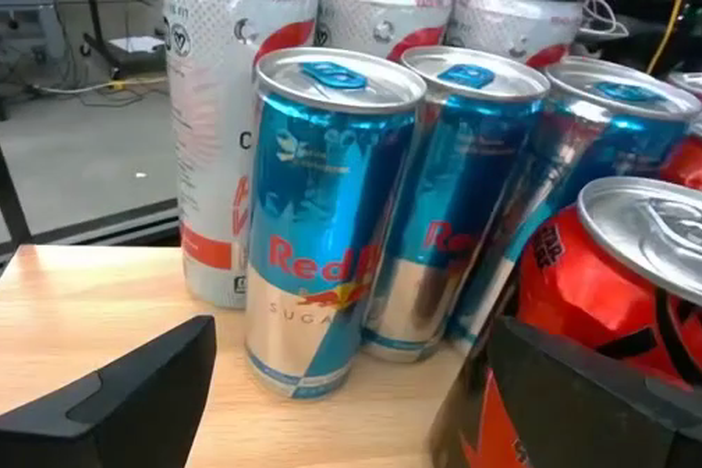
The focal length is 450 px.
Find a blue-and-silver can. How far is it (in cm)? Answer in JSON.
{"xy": [341, 96], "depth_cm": 12.6}
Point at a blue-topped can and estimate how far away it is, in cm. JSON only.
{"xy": [612, 130], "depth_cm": 14.9}
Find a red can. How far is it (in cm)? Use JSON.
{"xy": [635, 259], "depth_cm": 9.7}
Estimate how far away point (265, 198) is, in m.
0.146
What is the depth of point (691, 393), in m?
0.067
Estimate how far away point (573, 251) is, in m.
0.109
